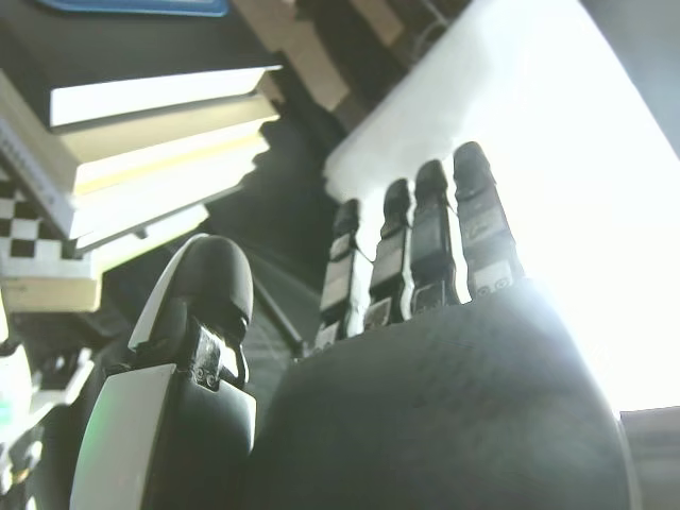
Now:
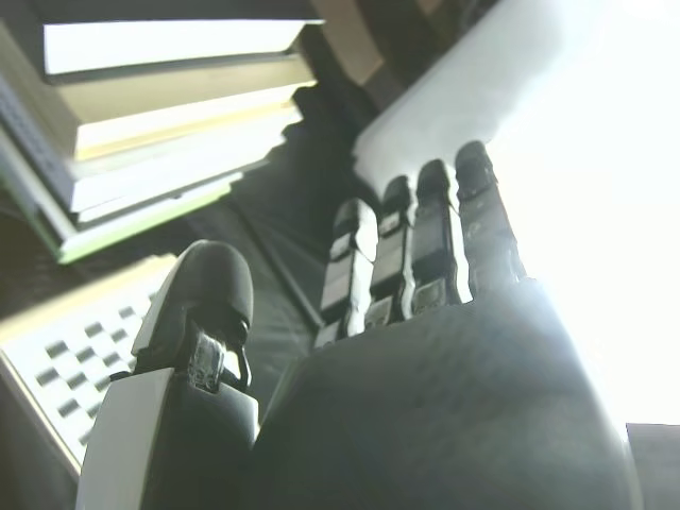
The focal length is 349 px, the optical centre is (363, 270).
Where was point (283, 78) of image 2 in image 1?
[249, 115]
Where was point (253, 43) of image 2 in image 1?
[221, 88]
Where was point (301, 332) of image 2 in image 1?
[280, 348]
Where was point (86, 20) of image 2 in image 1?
[85, 84]
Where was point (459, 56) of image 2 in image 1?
[411, 83]
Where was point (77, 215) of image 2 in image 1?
[74, 241]
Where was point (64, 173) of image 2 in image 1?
[64, 205]
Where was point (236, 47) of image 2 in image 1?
[206, 93]
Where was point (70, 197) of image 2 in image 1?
[69, 225]
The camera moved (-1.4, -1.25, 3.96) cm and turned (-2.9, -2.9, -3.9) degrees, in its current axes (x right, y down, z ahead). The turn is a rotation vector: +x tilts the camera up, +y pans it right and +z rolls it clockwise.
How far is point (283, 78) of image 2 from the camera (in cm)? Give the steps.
In image 1: (249, 115)
Lens distortion: small
Corrected for the turn = (249, 115) rotated by (2.9, 2.9, 3.9) degrees = (277, 89)
Parallax in y = 89 - 78 = 11 px
Pixels from centre = 89 - 270 = -181 px
Depth = (focal length · move down - pixels from centre · move ahead) / parallax = (349 · (-1.25) - (-181) · 3.96) / 11 = (-436.25 - (-716.76)) / 11 = 280.51 / 11 = 25.5 cm
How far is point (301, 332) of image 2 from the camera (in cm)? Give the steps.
In image 1: (280, 348)
Lens distortion: small
Corrected for the turn = (280, 348) rotated by (2.9, 2.9, 3.9) degrees = (295, 324)
Parallax in y = 324 - 332 = -8 px, too small to triangulate
Estimated depth ≈ 92.2 cm
